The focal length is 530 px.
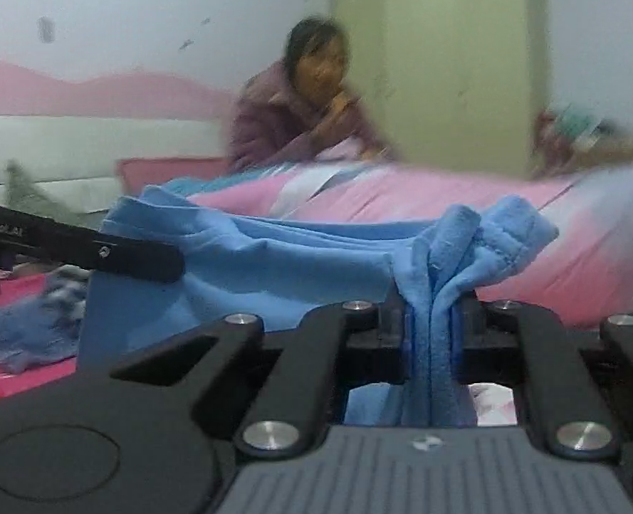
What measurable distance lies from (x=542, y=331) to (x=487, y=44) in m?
2.512

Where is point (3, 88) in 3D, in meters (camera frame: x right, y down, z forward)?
(-1.045, -0.479, 1.460)

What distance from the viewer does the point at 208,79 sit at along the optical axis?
2.093 meters

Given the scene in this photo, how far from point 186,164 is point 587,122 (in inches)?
71.60

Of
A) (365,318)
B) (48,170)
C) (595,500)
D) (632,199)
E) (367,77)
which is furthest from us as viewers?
(367,77)

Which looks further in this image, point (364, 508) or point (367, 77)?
point (367, 77)

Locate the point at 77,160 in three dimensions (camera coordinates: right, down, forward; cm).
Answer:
(-81.2, -28.5, 164.3)

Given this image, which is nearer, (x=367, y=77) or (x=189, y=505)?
(x=189, y=505)

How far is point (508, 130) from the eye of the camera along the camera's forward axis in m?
2.296

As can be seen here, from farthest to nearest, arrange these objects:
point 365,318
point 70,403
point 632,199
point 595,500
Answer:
point 632,199
point 365,318
point 70,403
point 595,500

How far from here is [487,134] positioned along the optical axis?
234.8cm

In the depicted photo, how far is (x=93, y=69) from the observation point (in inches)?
67.17

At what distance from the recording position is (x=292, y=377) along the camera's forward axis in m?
0.078

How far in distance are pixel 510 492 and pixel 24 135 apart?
69.95 inches

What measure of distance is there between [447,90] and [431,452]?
8.432 ft

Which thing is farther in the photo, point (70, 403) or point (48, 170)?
point (48, 170)

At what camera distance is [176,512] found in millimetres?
54

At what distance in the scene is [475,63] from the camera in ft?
7.587

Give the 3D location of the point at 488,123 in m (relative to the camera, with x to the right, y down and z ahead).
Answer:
(0.796, -0.618, 2.336)

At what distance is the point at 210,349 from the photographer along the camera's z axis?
8.7cm

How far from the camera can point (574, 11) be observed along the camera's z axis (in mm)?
2213

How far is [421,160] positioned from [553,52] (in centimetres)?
87.3
